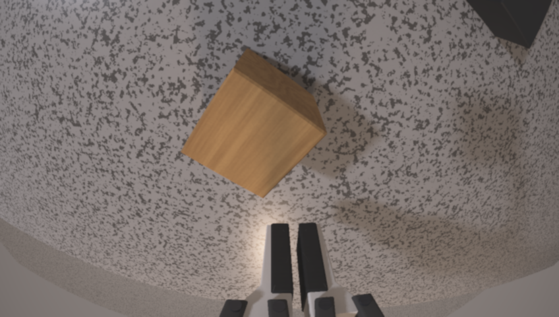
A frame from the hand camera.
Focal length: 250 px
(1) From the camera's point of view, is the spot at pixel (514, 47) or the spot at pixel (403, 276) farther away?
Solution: The spot at pixel (403, 276)
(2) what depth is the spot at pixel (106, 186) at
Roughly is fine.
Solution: Around 15 cm
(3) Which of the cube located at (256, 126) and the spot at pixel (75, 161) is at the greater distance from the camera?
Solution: The spot at pixel (75, 161)
